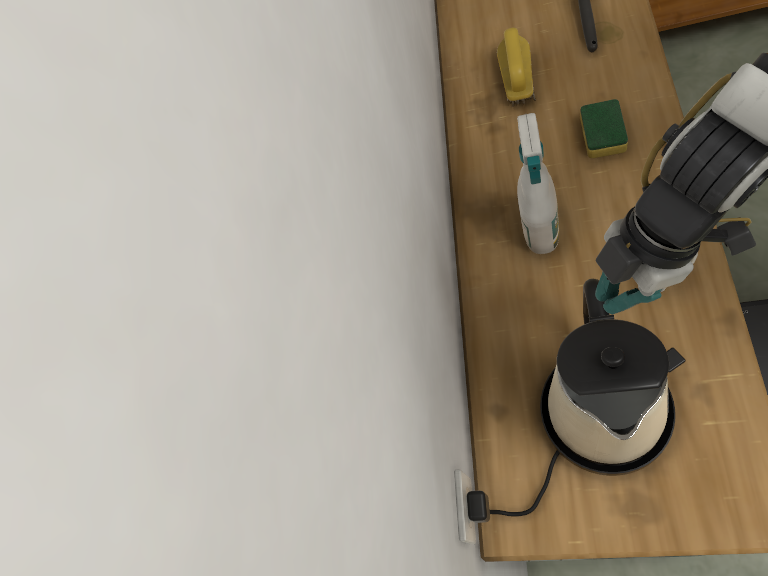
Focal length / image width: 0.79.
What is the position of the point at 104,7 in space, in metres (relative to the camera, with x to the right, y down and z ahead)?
(-0.102, -0.102, 0.221)

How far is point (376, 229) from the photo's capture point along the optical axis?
0.561m

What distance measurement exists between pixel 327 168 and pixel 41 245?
28.6 cm

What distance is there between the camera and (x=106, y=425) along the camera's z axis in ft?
0.630

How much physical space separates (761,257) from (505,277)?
1127mm

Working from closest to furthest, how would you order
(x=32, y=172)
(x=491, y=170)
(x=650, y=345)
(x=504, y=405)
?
1. (x=32, y=172)
2. (x=650, y=345)
3. (x=504, y=405)
4. (x=491, y=170)

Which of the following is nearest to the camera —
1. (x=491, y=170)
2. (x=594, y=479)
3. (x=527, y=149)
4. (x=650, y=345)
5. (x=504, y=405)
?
(x=650, y=345)

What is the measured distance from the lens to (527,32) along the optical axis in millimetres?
1223

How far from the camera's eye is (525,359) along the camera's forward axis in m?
0.951

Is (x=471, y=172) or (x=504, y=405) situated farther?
(x=471, y=172)

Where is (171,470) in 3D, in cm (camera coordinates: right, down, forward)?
(-7.7, 6.6, 22.0)

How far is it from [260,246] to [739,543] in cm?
77.3

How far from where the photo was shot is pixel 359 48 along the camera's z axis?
0.599 meters

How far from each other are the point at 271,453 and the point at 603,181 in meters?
0.897

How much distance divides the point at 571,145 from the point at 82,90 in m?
1.002

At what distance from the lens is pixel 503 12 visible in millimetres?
1264

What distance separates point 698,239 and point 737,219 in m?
0.076

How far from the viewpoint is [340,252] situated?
1.469ft

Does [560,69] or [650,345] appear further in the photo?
[560,69]

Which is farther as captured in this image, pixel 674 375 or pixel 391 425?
pixel 674 375

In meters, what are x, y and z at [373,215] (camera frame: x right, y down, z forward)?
(-0.010, -0.067, 0.558)

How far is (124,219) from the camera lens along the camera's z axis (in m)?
0.215

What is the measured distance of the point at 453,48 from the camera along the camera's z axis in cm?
126.2
